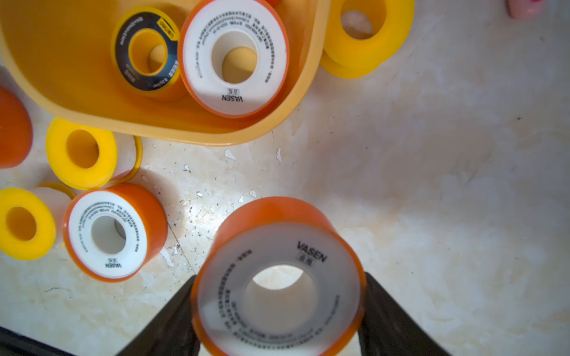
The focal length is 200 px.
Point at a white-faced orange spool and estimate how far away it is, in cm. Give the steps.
Pixel: (115, 229)
Edge pixels: (83, 194), (144, 263)
Size in pixels = sqrt((144 - 83)**2 + (263 - 194)**2) = 92 px
Physical size ~ 7.0 cm
Depth = focal length * physical size / size in pixels = 200 * 7.0 / 92 = 15.2 cm
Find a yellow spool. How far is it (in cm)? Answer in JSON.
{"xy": [93, 157], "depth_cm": 16.3}
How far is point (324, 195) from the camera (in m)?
0.164
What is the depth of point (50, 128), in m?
0.150
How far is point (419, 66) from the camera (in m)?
0.145
